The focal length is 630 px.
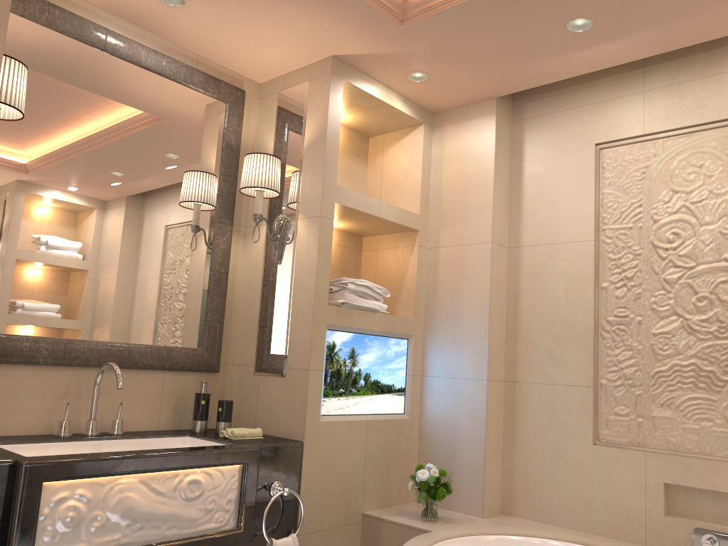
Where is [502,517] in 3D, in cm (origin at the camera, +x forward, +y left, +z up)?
(280, -62, -109)

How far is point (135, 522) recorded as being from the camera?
6.36 ft

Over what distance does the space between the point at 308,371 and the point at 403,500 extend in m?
0.88

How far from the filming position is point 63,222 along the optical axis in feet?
7.60

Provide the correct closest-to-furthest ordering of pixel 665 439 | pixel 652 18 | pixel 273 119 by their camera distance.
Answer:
pixel 652 18 < pixel 665 439 < pixel 273 119

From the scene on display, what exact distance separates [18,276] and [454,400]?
1.89 m

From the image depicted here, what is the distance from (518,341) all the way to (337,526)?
116cm

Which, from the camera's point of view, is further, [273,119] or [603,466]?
[273,119]

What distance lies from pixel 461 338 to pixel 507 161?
2.96 ft

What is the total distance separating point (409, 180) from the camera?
3248mm

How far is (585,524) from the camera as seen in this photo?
2625 millimetres

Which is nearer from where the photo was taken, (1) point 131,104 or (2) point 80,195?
(2) point 80,195

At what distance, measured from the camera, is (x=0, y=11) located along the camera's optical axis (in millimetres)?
1491

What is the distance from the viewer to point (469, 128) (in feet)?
10.3

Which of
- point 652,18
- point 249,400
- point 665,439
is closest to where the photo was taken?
point 652,18

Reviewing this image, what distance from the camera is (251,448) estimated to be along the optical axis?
225cm

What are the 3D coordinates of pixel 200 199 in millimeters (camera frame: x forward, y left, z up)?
(2763, 718, 322)

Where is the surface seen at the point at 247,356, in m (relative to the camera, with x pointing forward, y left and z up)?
(2.83, 0.52, -0.37)

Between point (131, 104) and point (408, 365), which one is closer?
point (131, 104)

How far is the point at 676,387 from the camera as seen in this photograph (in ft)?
8.19

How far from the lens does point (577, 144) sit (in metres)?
2.91

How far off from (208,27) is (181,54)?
0.24 metres

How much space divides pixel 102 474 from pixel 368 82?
78.2 inches
